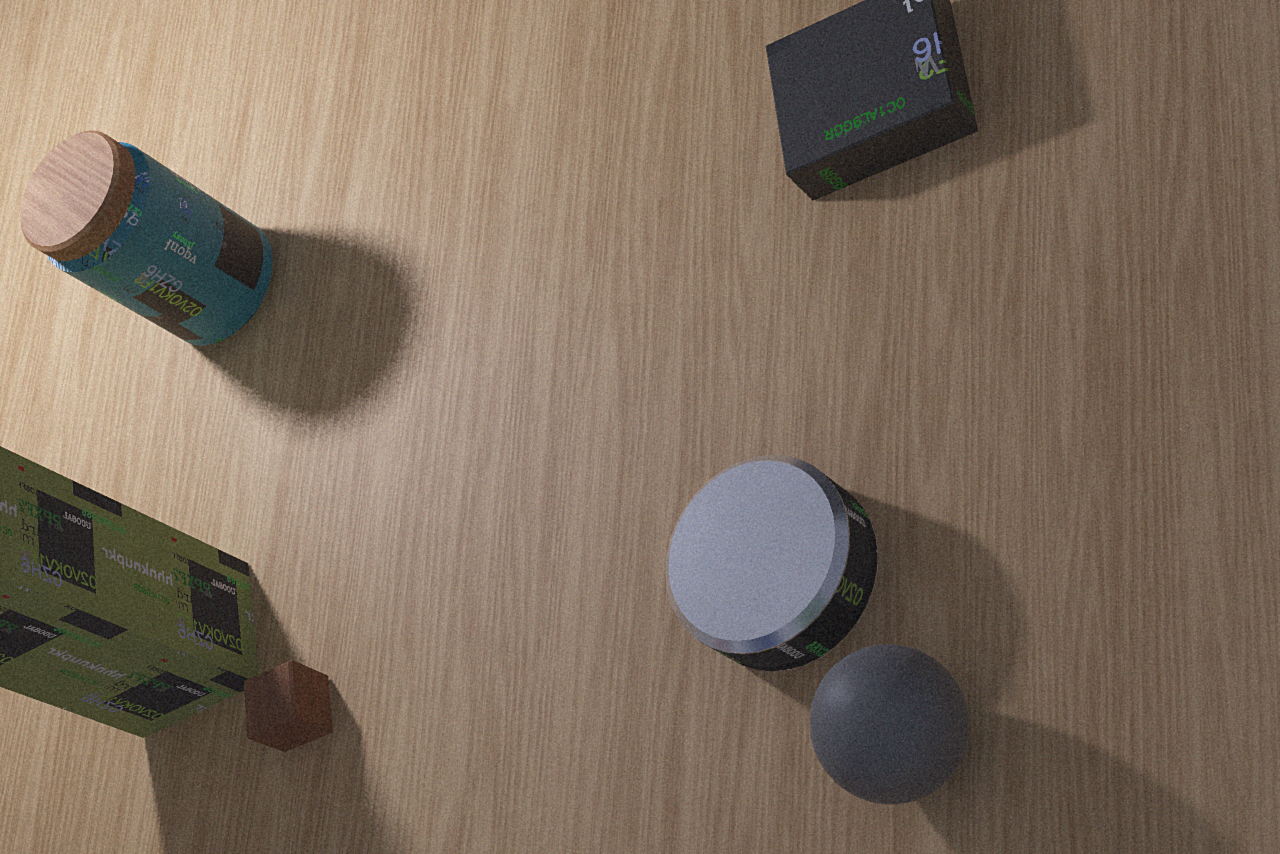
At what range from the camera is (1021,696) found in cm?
81.6

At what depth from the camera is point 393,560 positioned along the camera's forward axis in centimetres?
101.3

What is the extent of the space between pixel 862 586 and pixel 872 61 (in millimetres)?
238

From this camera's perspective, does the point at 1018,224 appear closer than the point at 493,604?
Yes

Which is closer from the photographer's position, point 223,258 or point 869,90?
point 869,90

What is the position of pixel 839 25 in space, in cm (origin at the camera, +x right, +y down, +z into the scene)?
(8.9, -17.9, 95.2)

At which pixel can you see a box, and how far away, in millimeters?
[868,91], 929 millimeters

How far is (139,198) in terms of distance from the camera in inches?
41.42

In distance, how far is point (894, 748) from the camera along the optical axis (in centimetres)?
77.7

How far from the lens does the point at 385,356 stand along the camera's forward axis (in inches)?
41.97

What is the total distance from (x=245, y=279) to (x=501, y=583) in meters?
0.247

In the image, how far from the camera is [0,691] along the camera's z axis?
112.7 cm

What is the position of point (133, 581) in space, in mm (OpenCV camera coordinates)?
(-232, 71, 977)

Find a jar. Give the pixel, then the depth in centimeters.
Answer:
[146, 238], 105.7 centimeters

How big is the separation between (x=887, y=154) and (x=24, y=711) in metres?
0.536

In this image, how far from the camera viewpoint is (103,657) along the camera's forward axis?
97.8 cm

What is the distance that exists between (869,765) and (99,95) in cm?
71.7

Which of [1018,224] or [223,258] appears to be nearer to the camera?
[1018,224]

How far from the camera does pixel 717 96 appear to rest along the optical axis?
101.2 centimetres
